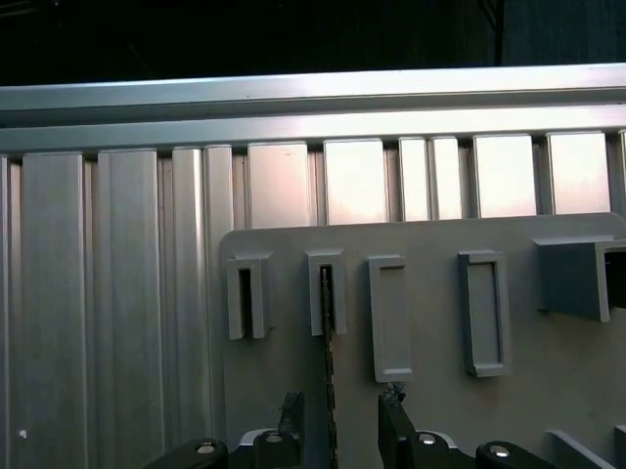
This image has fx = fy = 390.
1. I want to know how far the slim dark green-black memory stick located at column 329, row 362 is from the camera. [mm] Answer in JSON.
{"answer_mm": 180}
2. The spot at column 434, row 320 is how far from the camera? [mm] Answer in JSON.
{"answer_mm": 193}
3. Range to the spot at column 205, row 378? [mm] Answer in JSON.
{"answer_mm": 197}
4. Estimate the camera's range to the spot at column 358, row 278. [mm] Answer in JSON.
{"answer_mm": 193}
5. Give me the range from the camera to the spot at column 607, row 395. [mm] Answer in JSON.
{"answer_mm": 194}
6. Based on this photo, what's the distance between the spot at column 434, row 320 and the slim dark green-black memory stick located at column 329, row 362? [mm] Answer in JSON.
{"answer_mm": 57}
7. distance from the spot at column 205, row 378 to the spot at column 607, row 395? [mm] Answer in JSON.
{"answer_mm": 204}
